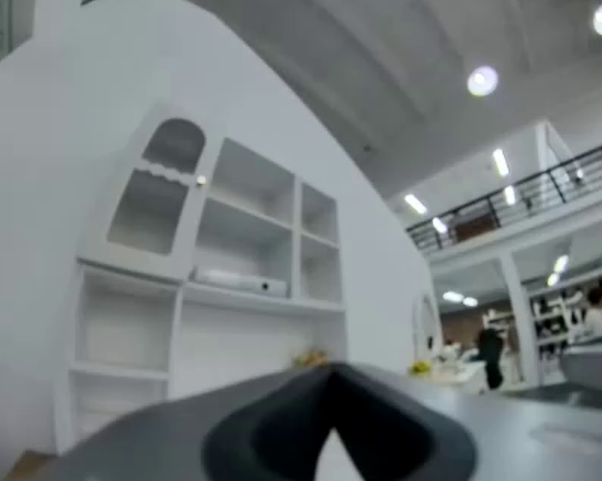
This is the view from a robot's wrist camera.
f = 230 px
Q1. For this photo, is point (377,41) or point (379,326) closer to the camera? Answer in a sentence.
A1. It looks like point (379,326) is nearer.

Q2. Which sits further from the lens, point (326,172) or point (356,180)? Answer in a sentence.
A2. I'd go with point (356,180).

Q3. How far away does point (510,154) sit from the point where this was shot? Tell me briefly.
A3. About 13.7 feet from the camera.

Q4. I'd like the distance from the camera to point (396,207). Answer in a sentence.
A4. I'd estimate 20.6 feet.

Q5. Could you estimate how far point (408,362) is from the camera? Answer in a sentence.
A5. That's 5.3 feet.

